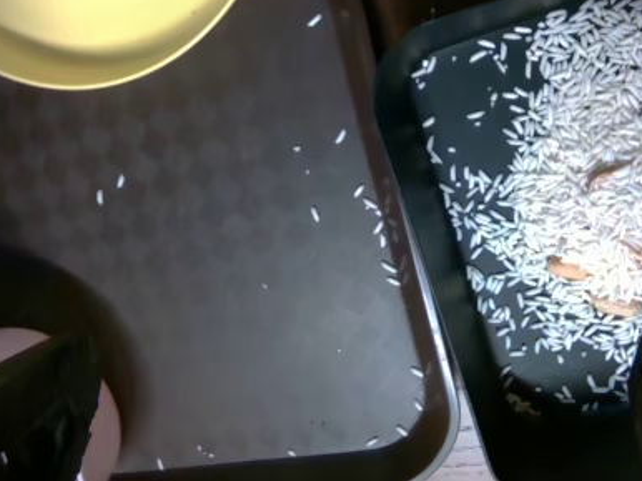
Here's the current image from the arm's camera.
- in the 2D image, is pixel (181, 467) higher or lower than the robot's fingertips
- Lower
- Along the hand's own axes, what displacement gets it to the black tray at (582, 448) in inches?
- Right by 3.7 inches, then down by 4.9 inches, then forward by 3.4 inches
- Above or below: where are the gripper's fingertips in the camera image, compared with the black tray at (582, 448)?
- Above
